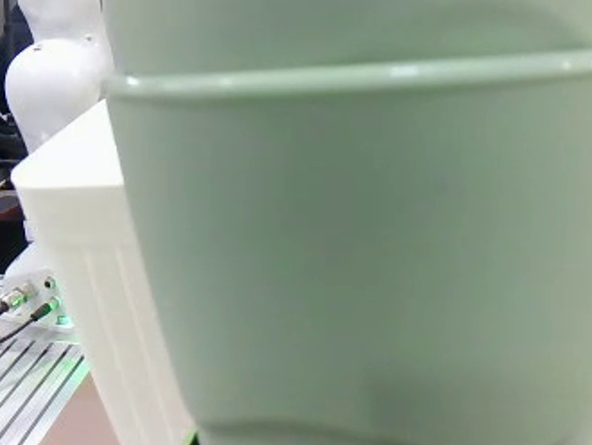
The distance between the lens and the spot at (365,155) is 59 millimeters.
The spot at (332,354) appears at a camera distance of 70 millimeters.
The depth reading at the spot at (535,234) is 63 millimeters.
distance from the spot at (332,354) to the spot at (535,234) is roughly 25 millimeters
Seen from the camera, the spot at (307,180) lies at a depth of 61 millimeters.
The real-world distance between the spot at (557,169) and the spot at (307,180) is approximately 25 millimeters.
